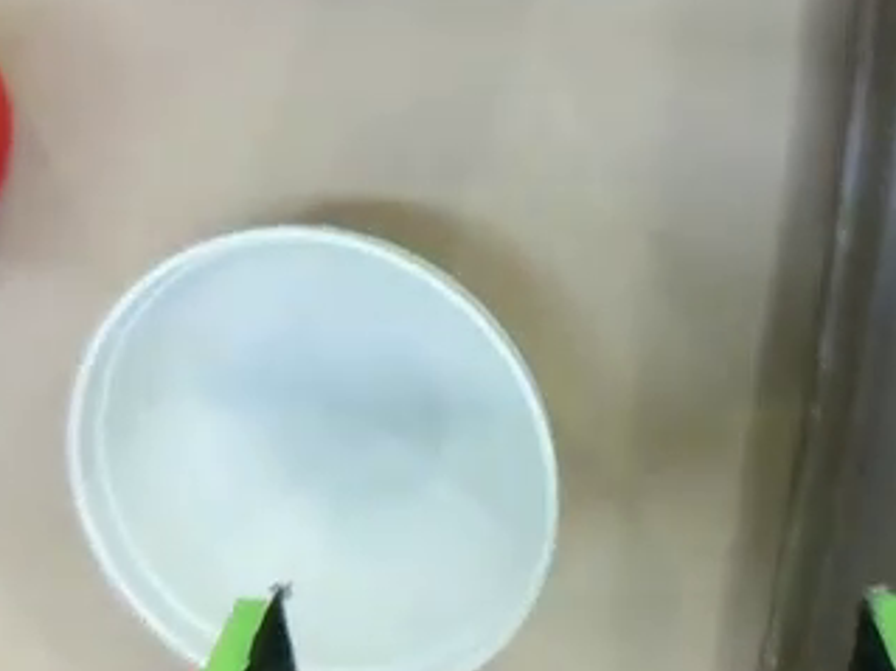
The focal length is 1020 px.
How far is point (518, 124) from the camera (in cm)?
24.1
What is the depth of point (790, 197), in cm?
24.1
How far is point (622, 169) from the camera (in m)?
0.24
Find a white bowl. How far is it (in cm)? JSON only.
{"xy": [315, 461], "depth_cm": 26.4}
